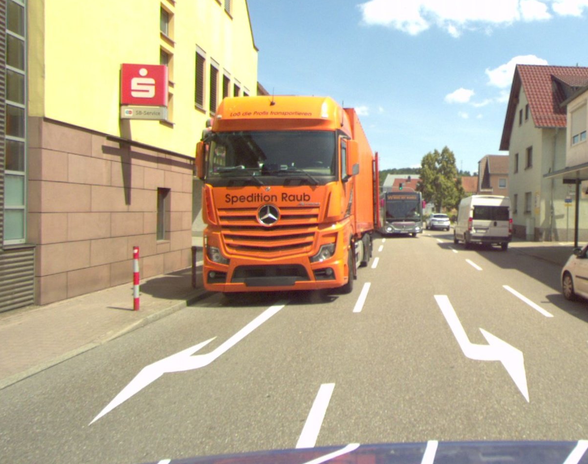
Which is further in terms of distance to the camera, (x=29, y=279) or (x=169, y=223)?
(x=169, y=223)

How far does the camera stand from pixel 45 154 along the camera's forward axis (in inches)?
338

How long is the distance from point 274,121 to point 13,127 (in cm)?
376

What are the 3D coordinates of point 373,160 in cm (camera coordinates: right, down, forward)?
(309, -269, 1675)

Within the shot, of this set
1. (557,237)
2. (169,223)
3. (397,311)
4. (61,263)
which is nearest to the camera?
(397,311)

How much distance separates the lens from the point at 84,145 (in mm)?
9440

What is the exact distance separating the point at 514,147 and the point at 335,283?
89.8 ft

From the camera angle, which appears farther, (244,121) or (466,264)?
(466,264)

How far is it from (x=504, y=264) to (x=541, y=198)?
11.0 metres

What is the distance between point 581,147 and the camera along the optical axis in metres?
16.1

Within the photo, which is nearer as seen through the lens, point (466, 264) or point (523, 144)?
point (466, 264)

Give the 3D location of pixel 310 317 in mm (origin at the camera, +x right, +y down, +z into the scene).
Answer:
(372, 1428, 7790)

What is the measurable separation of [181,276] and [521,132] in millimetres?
24672

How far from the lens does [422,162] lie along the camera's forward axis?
64.6 m

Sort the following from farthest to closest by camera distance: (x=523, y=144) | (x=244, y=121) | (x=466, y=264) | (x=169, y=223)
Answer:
(x=523, y=144) > (x=466, y=264) > (x=169, y=223) > (x=244, y=121)

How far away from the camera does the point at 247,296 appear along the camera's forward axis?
8273 millimetres

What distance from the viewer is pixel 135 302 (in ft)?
26.6

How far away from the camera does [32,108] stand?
27.4 feet

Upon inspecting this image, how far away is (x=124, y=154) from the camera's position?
10636 millimetres

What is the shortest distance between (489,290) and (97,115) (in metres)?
8.47

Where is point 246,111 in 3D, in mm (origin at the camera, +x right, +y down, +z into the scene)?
(-703, -2138, 8504)

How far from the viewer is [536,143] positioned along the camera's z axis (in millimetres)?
23760

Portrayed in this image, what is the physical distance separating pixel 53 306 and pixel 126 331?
2.04 metres
